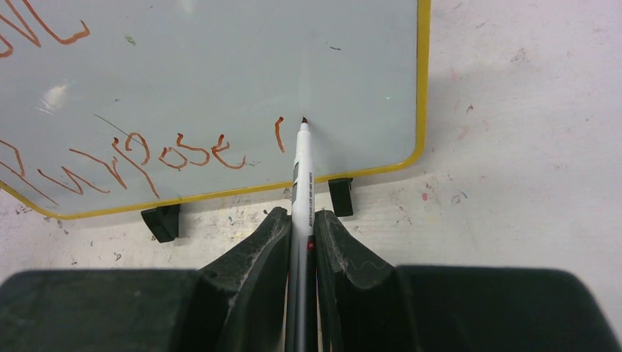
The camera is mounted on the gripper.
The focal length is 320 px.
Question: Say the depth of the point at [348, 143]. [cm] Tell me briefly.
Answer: 18.6 centimeters.

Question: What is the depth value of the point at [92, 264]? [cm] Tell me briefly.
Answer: About 27.4 centimeters from the camera.

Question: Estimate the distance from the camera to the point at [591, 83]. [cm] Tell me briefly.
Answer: Depth: 21.2 centimeters.

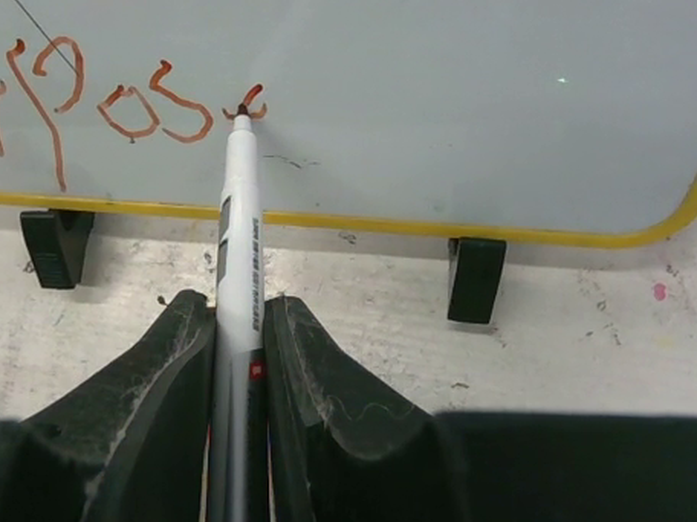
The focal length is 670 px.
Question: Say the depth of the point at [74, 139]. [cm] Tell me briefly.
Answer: 19.8 centimeters.

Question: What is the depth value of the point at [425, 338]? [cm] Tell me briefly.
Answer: About 22.4 centimeters from the camera.

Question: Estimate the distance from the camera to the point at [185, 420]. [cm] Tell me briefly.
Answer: Depth: 8.1 centimeters.

